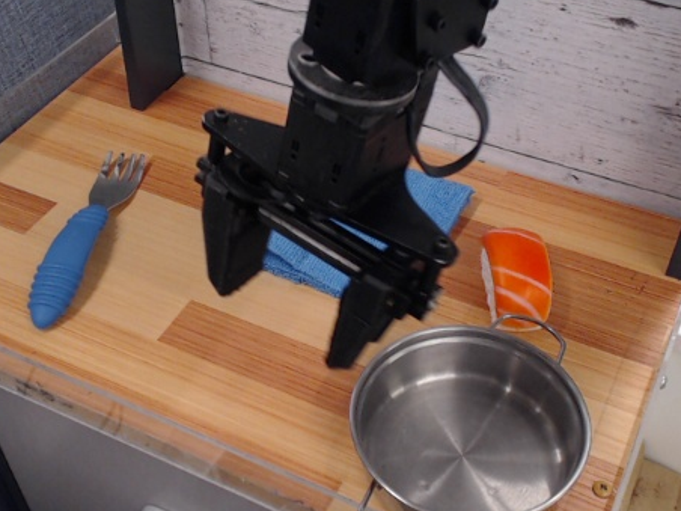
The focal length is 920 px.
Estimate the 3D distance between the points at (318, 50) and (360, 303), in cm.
8.5
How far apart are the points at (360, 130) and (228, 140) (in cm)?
6.0
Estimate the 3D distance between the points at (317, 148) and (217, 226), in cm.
5.9
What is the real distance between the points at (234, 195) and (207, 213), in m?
0.015
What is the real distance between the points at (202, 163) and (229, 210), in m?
0.024
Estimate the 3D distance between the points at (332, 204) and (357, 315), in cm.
4.0
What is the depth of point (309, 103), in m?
0.282
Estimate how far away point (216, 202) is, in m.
0.323
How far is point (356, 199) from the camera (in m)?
0.302
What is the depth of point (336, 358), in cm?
32.8
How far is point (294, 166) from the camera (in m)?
0.298
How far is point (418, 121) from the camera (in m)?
0.311
